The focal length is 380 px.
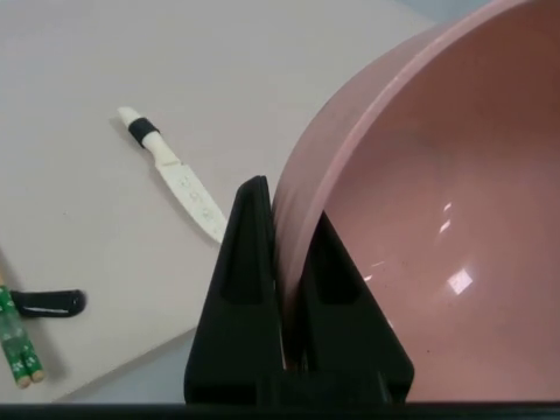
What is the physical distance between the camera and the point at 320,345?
0.228 feet

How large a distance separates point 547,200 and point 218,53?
1.567 ft

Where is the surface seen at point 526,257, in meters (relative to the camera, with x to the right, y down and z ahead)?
(0.103, 0.020, 0.170)

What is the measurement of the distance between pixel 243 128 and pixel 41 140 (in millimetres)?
210

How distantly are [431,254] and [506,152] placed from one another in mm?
51

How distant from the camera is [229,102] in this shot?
459 mm

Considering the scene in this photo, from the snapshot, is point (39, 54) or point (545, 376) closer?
point (545, 376)

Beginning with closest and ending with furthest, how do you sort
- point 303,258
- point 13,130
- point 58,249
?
point 303,258, point 58,249, point 13,130

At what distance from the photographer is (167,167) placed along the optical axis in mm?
355

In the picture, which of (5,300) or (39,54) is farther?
(39,54)

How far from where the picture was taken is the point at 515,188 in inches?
6.61

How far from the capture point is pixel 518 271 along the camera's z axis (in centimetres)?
17.0

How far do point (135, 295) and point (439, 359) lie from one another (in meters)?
0.207

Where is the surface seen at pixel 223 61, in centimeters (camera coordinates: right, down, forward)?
(-8.0, -20.5, 52.8)

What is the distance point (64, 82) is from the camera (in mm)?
449

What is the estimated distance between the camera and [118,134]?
394 mm

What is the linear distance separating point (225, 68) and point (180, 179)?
232 millimetres

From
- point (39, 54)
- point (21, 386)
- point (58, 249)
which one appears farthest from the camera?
point (39, 54)

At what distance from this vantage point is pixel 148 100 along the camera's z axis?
1.448 feet

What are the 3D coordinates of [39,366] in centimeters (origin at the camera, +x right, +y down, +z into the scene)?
(-14.3, 9.3, 21.5)

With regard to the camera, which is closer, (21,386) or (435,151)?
(435,151)

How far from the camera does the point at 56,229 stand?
305mm

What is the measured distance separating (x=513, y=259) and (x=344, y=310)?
0.127 metres
